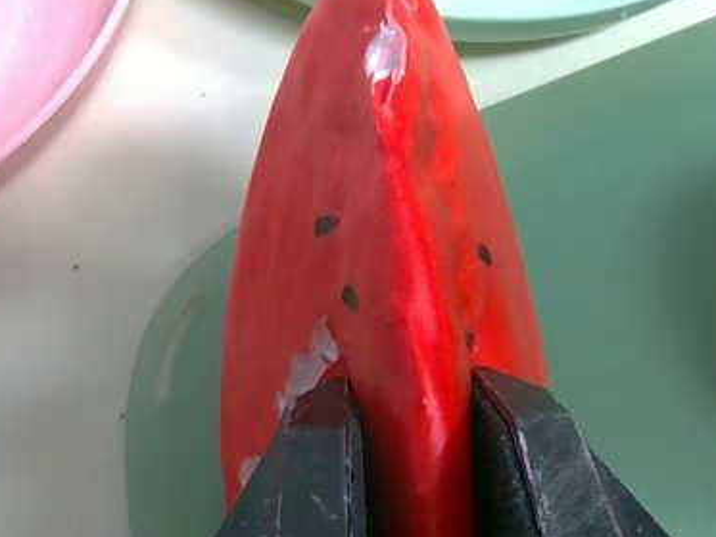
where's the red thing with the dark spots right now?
it's between the two dark gripper fingers.
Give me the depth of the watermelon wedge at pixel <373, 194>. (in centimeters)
8.4 cm
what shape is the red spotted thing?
long and tapered, narrower at the top
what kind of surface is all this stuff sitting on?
it's all on a plain white surface with a few dark specks.
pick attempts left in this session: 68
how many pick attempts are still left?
68 pick attempts
